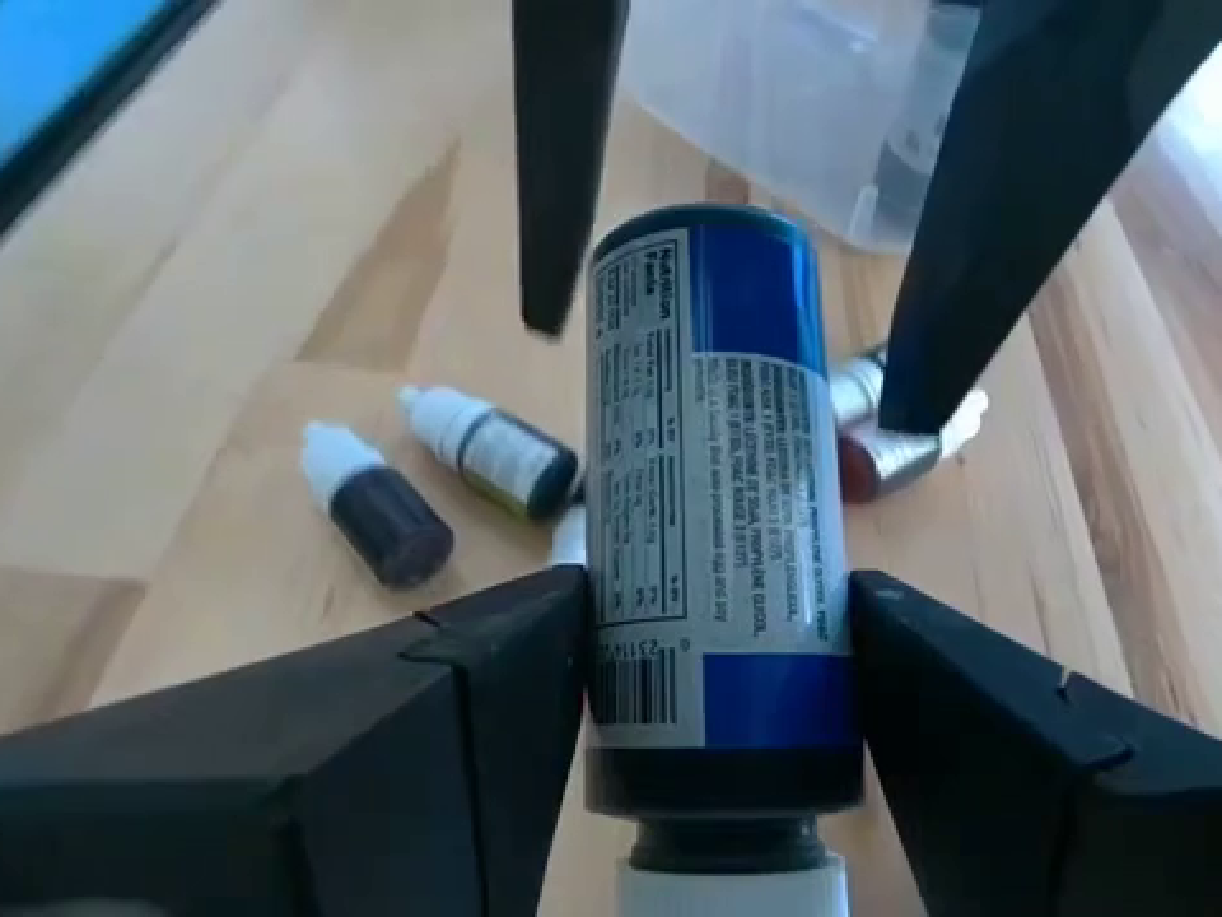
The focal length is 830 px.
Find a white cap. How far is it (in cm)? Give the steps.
Pixel: (337, 457)
Opposite edges: (305, 477), (356, 434)
Span in pixels = √((356 - 305)² + (477 - 434)²) = 67 px
Physical span ≈ 1.5 cm
Depth = focal length × physical span / span in pixels = 830 × 1.5 / 67 = 18.6 cm
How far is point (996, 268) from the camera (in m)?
0.09
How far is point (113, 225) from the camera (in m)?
0.26
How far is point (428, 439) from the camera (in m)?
0.20
